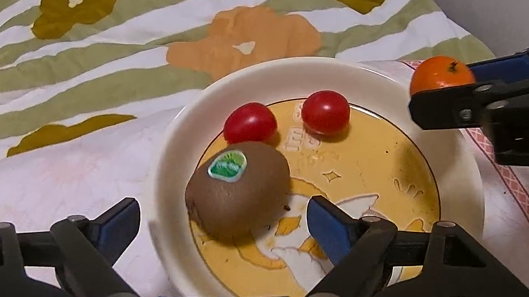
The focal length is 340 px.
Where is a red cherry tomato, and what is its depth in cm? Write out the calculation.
Position in the image: (251, 122)
Endpoints: (224, 124), (276, 120)
Size in pixels = √((276 - 224)² + (124 - 120)²) = 52 px
Physical size ≈ 3.4 cm
Distance from the camera = focal length × physical size / size in pixels = 340 × 3.4 / 52 = 22.2 cm
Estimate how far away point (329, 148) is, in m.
0.226
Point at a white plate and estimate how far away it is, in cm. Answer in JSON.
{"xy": [276, 81], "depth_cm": 24.8}
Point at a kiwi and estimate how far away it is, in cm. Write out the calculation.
Position in the image: (241, 191)
Endpoints: (188, 211), (288, 168)
Size in pixels = √((288 - 188)² + (211 - 168)²) = 109 px
Physical size ≈ 5.9 cm
Distance from the camera = focal length × physical size / size in pixels = 340 × 5.9 / 109 = 18.4 cm
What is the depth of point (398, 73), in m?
0.275
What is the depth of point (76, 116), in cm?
55.0
